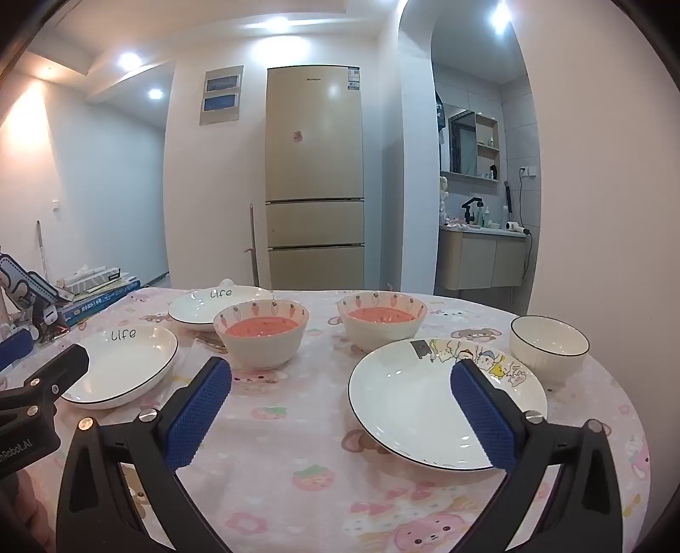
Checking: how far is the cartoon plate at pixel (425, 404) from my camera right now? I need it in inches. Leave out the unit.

9.3

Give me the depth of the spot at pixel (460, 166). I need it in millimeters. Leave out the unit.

1795

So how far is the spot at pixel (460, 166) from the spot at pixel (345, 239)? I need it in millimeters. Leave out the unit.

1261

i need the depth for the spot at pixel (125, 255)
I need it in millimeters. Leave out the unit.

2420

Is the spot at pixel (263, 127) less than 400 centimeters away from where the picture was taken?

yes

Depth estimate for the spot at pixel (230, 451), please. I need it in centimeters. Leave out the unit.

17.4

